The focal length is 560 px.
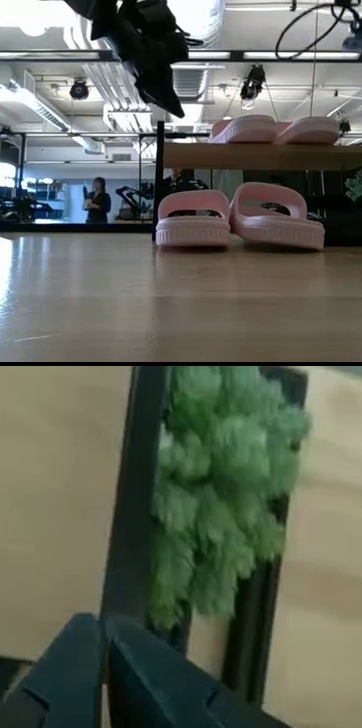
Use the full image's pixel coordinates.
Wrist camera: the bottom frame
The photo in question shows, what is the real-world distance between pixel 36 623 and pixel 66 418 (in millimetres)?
77

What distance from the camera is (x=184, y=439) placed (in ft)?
0.808

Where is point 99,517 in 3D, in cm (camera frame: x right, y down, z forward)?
(-3.0, -1.1, 20.6)

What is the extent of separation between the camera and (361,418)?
18.48 inches

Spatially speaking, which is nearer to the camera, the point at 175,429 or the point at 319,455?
the point at 175,429

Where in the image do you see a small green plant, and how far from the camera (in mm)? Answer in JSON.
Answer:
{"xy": [220, 458], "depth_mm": 247}

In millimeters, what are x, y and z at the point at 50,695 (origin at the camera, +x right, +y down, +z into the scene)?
(-16, 19, 70)

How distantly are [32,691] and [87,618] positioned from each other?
0.031 metres

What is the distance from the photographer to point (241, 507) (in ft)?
0.886

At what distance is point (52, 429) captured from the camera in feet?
0.675

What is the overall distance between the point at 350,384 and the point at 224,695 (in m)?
0.440

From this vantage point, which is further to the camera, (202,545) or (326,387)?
(326,387)

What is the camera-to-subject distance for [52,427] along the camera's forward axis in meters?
0.206

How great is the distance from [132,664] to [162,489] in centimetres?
16.6

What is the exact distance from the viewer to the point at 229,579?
0.883 feet

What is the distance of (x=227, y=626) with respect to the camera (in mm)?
375

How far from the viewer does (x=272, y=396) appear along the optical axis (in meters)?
0.279

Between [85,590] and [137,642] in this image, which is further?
[85,590]
